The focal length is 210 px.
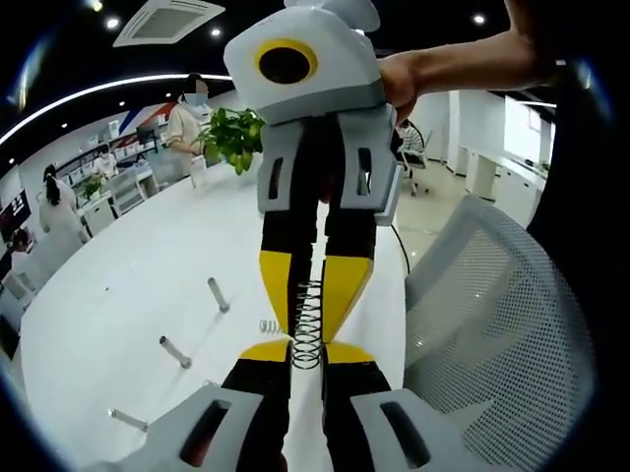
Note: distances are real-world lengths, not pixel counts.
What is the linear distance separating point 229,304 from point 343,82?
11.87 inches

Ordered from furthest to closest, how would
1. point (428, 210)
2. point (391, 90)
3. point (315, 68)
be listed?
point (428, 210)
point (391, 90)
point (315, 68)

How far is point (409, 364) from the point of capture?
226mm

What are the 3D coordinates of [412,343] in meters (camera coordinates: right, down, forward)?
(0.146, 0.139, 0.246)

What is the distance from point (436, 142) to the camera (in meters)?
4.149

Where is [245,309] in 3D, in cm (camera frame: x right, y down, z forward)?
(-9.3, 9.2, 28.0)

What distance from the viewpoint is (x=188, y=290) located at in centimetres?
31.4

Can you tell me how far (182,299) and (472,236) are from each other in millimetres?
441

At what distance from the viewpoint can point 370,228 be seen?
94mm

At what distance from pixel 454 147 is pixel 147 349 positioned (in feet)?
17.692

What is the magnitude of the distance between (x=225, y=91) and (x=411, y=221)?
6.135 meters

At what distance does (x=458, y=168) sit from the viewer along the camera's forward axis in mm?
3575

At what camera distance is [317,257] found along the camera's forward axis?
37.0cm

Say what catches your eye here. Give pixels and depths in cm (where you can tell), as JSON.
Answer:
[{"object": "mesh chair", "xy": [492, 316]}, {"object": "coil spring", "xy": [307, 322], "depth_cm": 10.8}]

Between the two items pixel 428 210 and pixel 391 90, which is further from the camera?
pixel 428 210

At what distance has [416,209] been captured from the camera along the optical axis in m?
2.334

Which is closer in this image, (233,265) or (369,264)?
(369,264)

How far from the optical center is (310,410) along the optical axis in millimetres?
161
